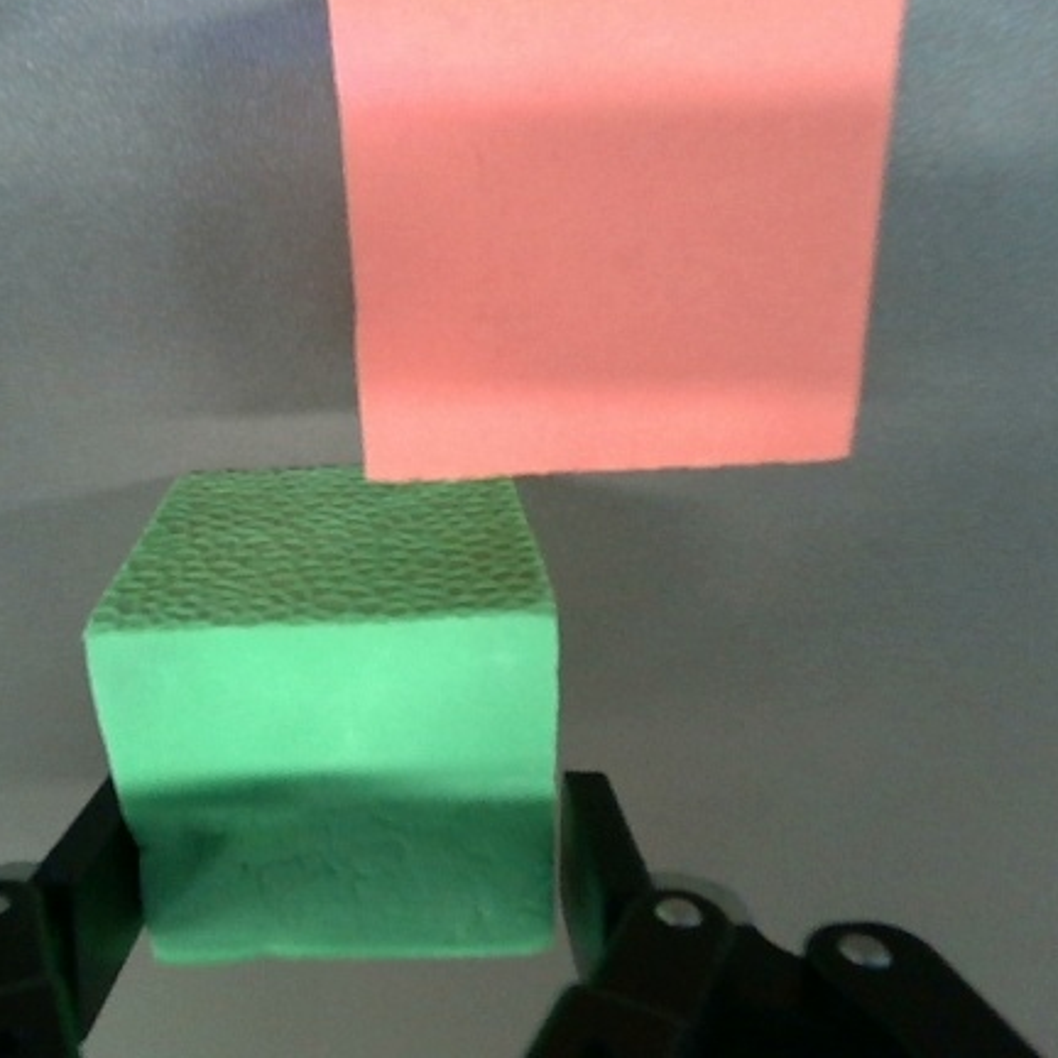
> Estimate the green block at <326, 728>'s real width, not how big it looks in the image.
2.4 inches.
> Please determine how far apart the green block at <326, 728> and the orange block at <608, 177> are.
3.1 inches.
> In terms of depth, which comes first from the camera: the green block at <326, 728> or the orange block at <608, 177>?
The orange block.
